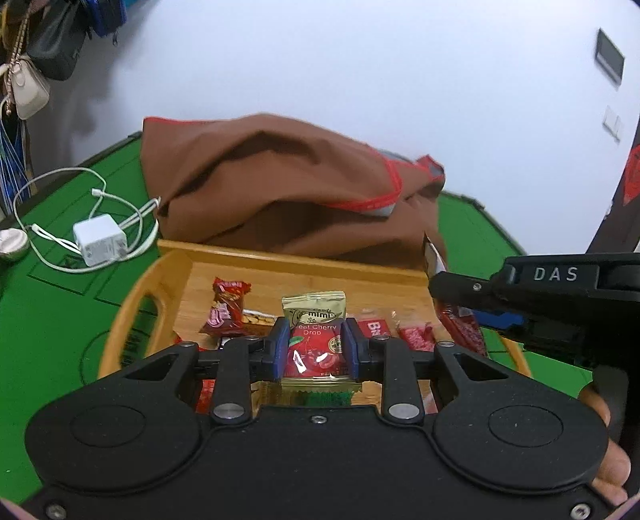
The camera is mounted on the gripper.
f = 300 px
Q1. Range to the spot at (373, 355)? (Unit: millimeters) Roughly is fine. Write numbers in words.
A1. one hundred one millimetres

Q2. Estimate the camera's range to the spot at (276, 500). (Unit: millimeters) Roughly is fine. Write numbers in words.
A2. thirty-six millimetres

Q3. Compute the depth of the spot at (505, 387) in camera coordinates. (Unit: millimeters) Roughly is fine. Write numbers in words.
A3. sixty-one millimetres

Q4. Tell me the distance from the camera to the spot at (103, 74). (Unit: millimeters) Roughly is fine. Write numbers in words.
A4. five hundred sixty millimetres

Q5. camera to the spot at (571, 246) distance pls
(Unit: millimeters) Roughly is fine. Write numbers in words.
A5. nine hundred forty-three millimetres

Q6. Which has the larger distance to the camera, the spot at (557, 337) or the spot at (157, 339)?
A6. the spot at (157, 339)

